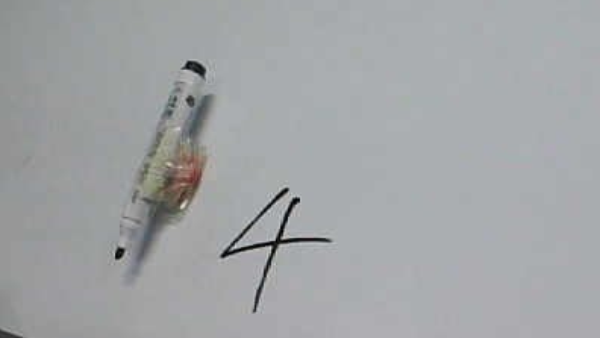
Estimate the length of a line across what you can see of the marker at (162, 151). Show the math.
True span: about 12.9 cm
Endpoints: (119, 258), (198, 62)
Apparent span = sqrt((198 - 119)^2 + (258 - 62)^2) = 211 px
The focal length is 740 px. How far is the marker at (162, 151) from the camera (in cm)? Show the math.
Distance = focal length * true span / apparent span = 740 * 12.9 / 211 = 45.2 cm
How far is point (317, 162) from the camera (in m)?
0.41
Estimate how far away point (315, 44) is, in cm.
44.2
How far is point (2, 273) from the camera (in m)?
0.55
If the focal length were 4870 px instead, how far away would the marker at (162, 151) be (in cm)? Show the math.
Distance = focal length * true span / apparent span = 4870 * 12.9 / 211 = 297.7 cm
